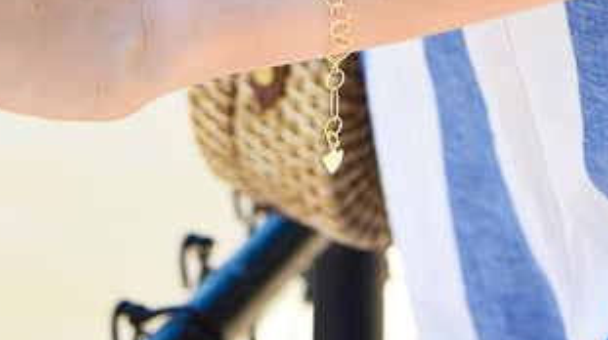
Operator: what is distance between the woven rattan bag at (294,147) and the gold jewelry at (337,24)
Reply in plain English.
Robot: roughly 25.0 centimeters
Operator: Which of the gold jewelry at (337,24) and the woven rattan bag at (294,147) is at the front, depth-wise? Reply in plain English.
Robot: Pretty sure it's the gold jewelry.
